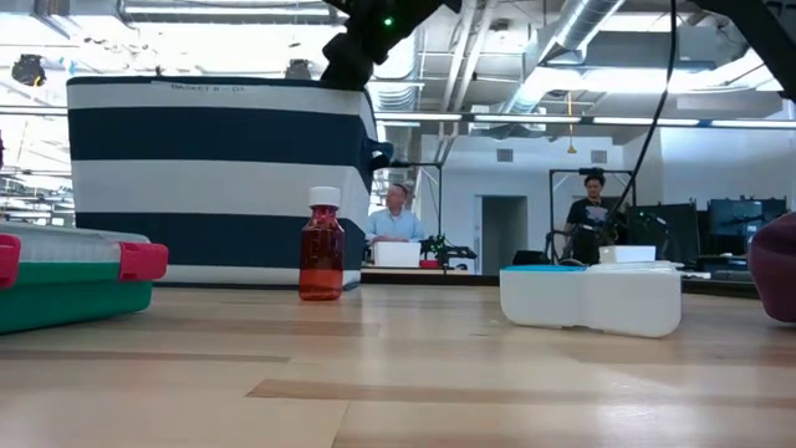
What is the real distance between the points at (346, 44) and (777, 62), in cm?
44.5
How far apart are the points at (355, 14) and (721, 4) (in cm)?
39.9
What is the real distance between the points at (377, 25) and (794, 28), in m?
0.420
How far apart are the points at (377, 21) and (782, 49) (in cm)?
41.8
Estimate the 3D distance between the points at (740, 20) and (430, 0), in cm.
32.4
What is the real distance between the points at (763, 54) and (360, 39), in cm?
43.7
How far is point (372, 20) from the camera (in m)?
0.497
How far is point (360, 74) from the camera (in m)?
0.473
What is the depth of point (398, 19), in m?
0.486
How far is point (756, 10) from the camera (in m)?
0.399
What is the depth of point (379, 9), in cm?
48.7
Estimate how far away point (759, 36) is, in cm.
41.0
